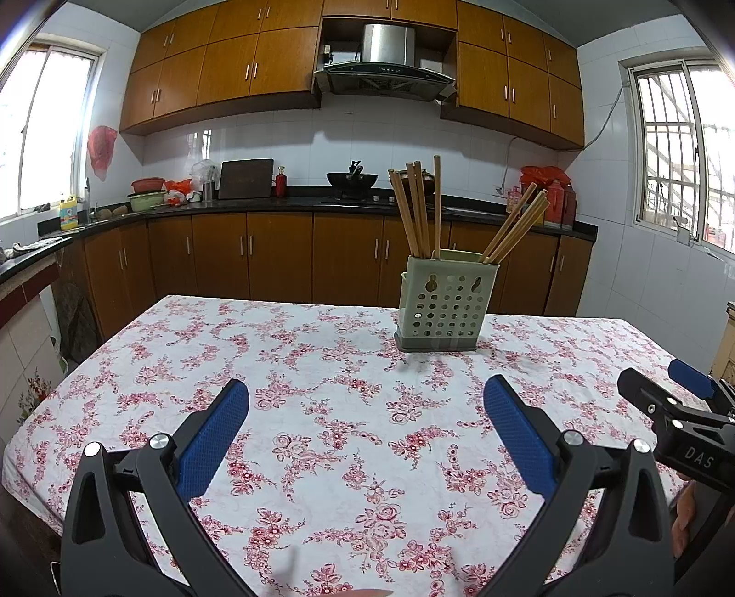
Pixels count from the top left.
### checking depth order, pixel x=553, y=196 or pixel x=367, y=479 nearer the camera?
Pixel x=367, y=479.

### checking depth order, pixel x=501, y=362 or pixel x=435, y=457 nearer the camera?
Pixel x=435, y=457.

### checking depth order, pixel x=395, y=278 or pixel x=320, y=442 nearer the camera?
Pixel x=320, y=442.

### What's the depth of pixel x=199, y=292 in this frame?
About 1.55 m.

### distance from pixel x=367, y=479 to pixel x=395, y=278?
About 1.40 m.

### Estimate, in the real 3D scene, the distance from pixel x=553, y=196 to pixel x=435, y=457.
About 2.04 m.

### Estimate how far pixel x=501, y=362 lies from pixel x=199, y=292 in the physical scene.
About 1.70 m.

